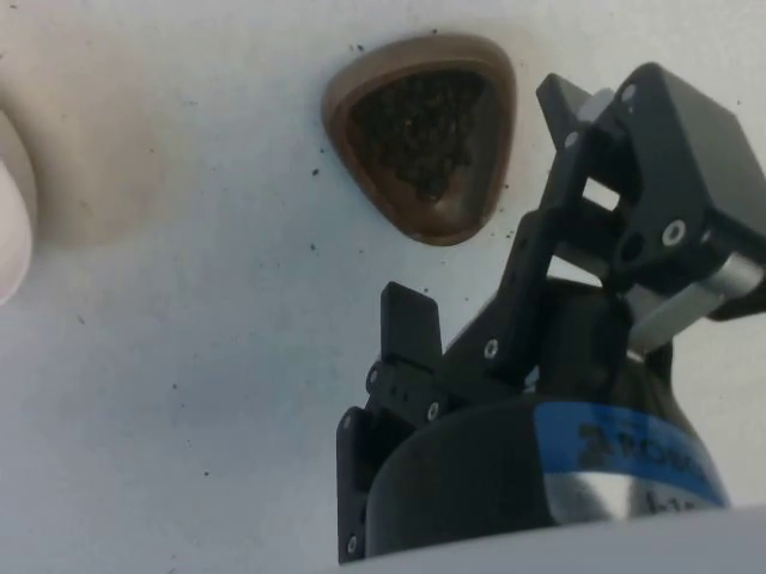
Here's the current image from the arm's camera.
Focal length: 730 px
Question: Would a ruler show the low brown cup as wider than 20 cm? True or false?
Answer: false

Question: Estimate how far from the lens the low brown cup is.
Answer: ~32.7 cm

